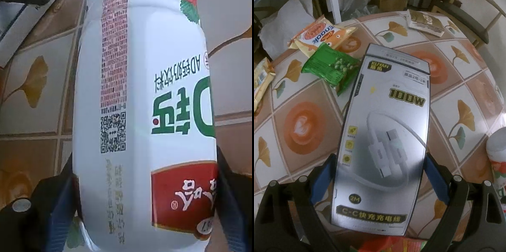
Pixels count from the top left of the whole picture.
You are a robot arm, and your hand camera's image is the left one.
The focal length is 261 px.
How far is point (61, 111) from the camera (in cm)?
18.8
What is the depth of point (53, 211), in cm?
7.3
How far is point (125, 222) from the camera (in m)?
0.082
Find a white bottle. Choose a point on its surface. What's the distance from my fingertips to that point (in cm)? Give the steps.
Where the fingertips would meet: at (145, 162), depth ~ 12.9 cm
White bottle: at (146, 82), depth ~ 9.3 cm
Ahead = object depth - fingertip depth = 9.3 - 12.9 = -3.6 cm
Right of the fingertips ~ 0.0 cm
Down from the fingertips ~ -3.9 cm
Straight-line distance = sqrt(ahead**2 + right**2 + down**2) = sqrt((-3.6)**2 + 0.0**2 + (-3.9)**2) = 5.3 cm
